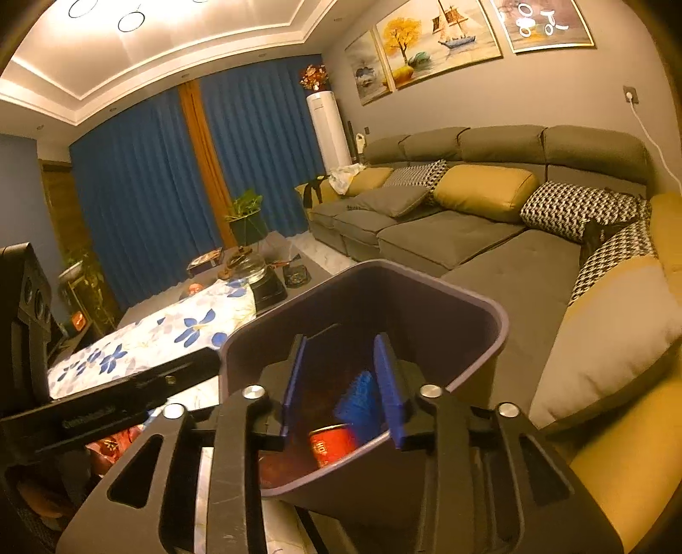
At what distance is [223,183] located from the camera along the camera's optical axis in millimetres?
2799

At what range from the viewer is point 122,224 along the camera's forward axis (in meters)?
2.351

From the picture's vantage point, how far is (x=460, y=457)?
0.047 meters

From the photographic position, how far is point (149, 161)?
2.293 meters

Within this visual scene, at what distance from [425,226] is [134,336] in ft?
4.403

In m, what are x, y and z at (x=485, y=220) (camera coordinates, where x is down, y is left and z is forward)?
(-0.315, -0.788, 1.243)

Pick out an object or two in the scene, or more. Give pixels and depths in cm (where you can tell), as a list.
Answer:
- blue scrap (360, 405)
- red can (333, 443): 24.8 cm
- grey sofa (469, 239): 108.4 cm

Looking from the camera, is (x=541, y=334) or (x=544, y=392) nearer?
(x=544, y=392)

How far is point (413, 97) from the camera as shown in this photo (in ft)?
6.137

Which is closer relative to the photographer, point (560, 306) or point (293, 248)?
point (560, 306)

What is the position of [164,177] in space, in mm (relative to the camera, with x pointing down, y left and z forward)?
(-1207, 2071, 2449)

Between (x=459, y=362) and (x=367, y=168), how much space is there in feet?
8.209

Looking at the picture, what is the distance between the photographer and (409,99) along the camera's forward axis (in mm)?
1923

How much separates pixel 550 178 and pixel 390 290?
1412 mm

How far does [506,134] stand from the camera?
116.3cm

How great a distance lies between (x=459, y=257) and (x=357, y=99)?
2.559m

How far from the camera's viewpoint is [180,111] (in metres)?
2.258

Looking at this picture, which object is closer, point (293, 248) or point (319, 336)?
point (319, 336)
